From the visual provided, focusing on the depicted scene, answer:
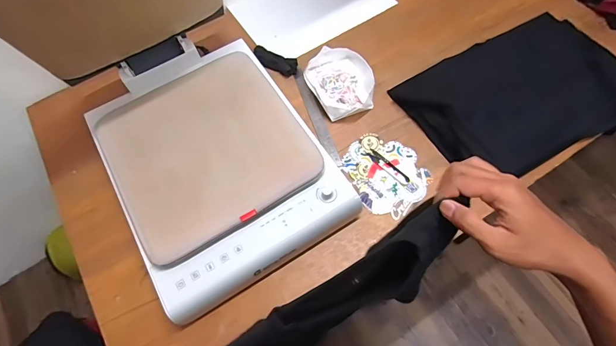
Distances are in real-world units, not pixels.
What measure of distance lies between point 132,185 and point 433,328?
122.4 centimetres

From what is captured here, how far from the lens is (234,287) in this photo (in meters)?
0.698

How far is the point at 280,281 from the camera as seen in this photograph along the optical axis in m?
0.757

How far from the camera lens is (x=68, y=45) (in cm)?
74.0

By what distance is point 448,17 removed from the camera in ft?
3.410

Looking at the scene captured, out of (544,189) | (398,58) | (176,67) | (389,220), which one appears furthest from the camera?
(544,189)

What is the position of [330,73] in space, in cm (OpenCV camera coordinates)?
(5.9, -26.2, 95.7)

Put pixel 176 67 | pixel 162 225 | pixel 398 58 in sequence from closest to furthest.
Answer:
pixel 162 225
pixel 176 67
pixel 398 58

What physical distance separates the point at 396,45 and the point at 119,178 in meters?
0.804

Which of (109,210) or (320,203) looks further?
(109,210)

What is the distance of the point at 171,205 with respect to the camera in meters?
0.723

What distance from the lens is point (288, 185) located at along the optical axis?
2.470 feet

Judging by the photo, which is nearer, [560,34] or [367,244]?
[367,244]

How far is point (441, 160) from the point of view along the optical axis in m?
0.828

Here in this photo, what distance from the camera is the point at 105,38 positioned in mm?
790

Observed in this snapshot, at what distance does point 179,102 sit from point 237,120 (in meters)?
0.130

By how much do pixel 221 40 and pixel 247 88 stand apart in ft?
1.068

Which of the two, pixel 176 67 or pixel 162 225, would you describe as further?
pixel 176 67

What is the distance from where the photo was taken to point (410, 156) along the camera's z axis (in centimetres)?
84.6

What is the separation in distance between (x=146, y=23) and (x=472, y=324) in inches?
58.38

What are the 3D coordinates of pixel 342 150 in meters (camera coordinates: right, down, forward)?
(0.083, -0.054, 0.865)

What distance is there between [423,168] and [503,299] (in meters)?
0.925

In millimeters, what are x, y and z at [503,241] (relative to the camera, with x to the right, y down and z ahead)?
(180, 63, 333)
